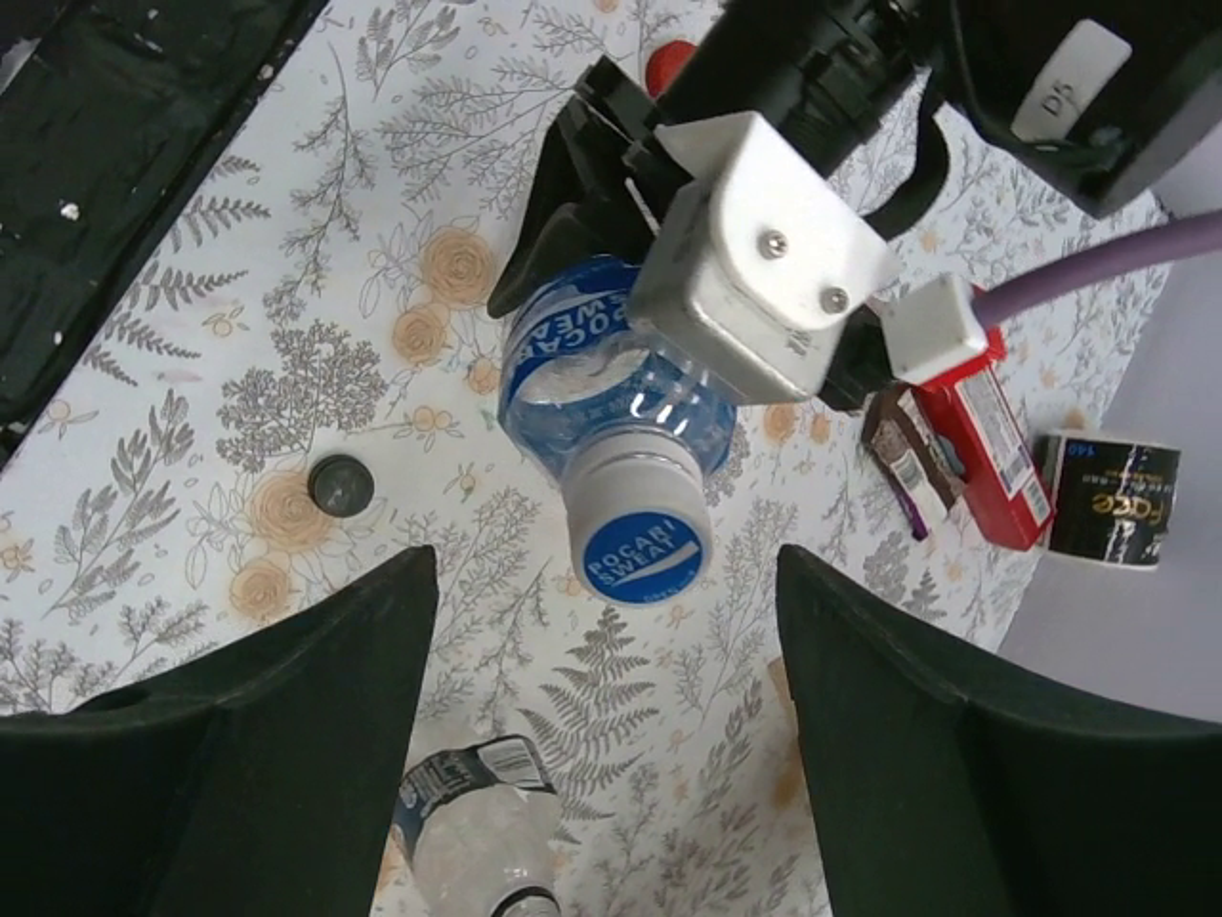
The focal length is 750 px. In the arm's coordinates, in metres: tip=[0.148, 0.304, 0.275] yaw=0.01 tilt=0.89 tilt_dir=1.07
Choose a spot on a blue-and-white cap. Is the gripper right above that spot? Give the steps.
Blue-and-white cap: at (634, 486)
Going straight down, the gripper lands at: (598, 560)
Error right in the image ≈ 0.008 m
Error up in the image ≈ 0.015 m
Image right, in the arm's axes = (cos(yaw), sin(yaw)) = (cos(0.01), sin(0.01)) = (1.000, 0.010)
Image up, in the arm's axes = (-sin(yaw), cos(yaw)) = (-0.010, 1.000)
Move = error right × image right + error up × image up = 0.008 × (1.000, 0.010) + 0.015 × (-0.010, 1.000) = (0.008, 0.015) m
Goal = tip + move = (0.148, 0.304) + (0.008, 0.015) = (0.156, 0.319) m
Length of the move = √(0.008² + 0.015²) = 0.017 m
Lined up (within 0.02 m)? 0.017 < 0.02, so yes
